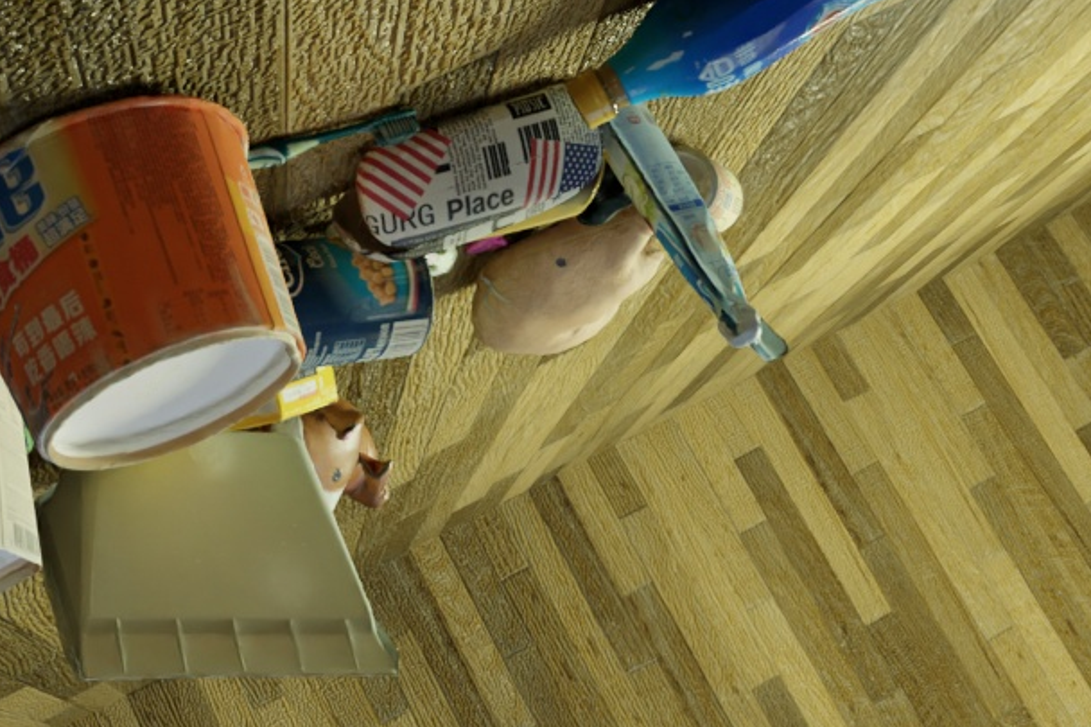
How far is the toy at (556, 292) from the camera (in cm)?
122.9
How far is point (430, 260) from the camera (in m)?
1.06
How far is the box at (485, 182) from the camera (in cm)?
93.1
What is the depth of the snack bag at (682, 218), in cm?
99.0
